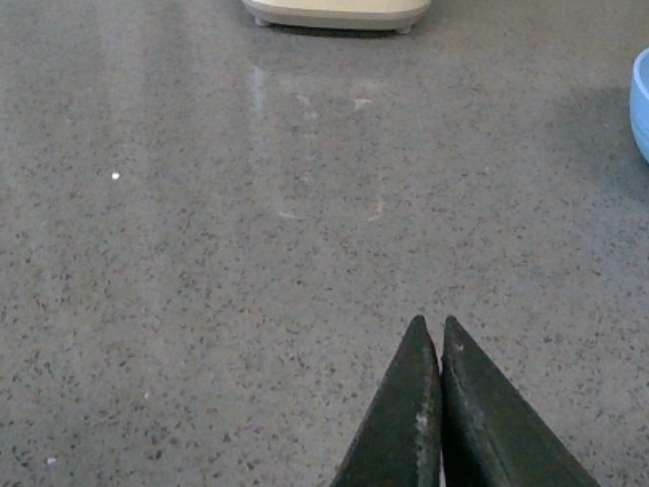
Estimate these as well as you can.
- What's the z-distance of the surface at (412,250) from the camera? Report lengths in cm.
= 32.1
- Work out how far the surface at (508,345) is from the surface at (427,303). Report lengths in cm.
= 4.1
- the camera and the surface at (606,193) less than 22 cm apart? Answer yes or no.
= No.
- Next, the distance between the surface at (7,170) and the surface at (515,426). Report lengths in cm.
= 36.8
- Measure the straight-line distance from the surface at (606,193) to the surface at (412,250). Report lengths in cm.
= 13.0
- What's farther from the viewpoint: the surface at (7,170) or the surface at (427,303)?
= surface at (7,170)
